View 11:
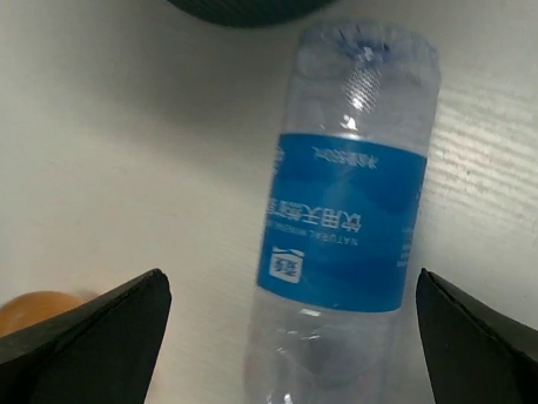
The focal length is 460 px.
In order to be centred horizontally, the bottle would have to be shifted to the left.
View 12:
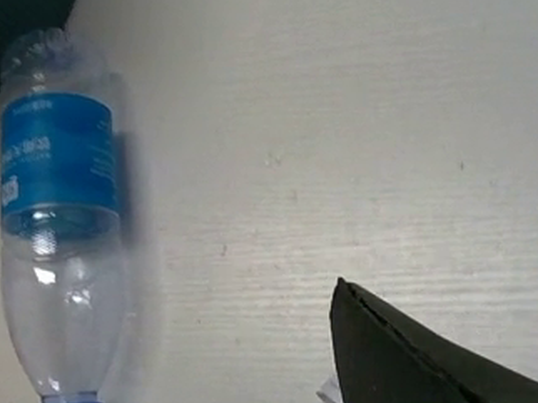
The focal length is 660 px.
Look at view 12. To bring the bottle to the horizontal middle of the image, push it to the right.
